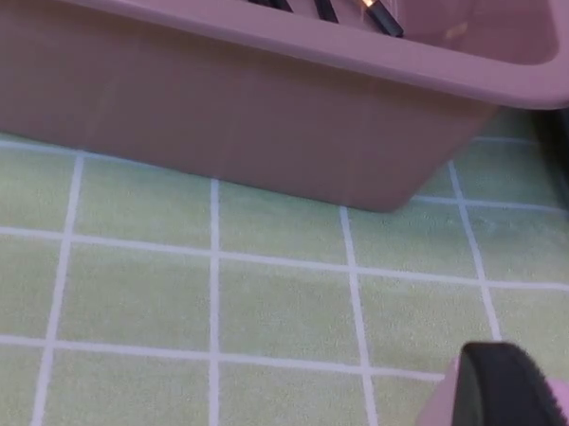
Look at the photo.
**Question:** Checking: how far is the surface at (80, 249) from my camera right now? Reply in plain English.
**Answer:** 27.7 centimeters, roughly.

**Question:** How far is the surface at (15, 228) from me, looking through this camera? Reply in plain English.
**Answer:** Looks like 27.6 centimeters.

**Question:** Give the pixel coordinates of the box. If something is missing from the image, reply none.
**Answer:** (180, 106)

